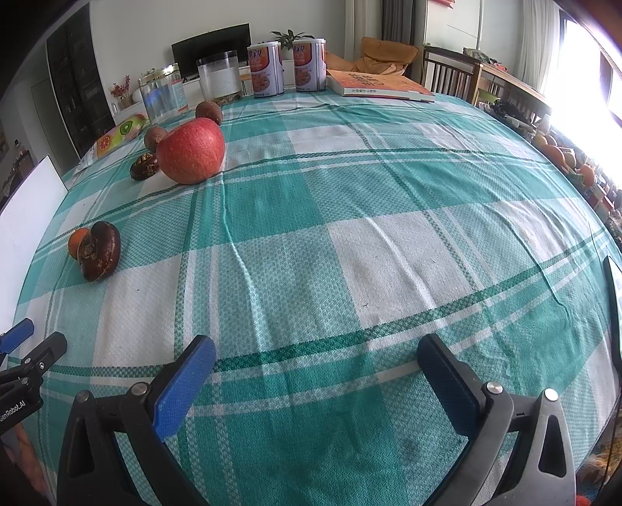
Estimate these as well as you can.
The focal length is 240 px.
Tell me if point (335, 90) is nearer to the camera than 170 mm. No
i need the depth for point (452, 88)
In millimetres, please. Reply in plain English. Measured from the camera, point (452, 88) is 1310 mm away.
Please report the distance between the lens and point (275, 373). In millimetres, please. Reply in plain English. The depth of point (275, 373) is 102 mm.
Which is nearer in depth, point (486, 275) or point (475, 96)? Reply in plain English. From the camera's viewpoint, the closer of point (486, 275) and point (475, 96) is point (486, 275).
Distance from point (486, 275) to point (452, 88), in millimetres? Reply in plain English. The distance from point (452, 88) to point (486, 275) is 2155 mm.
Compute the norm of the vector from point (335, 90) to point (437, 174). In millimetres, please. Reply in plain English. From point (335, 90) to point (437, 174) it is 325 mm.
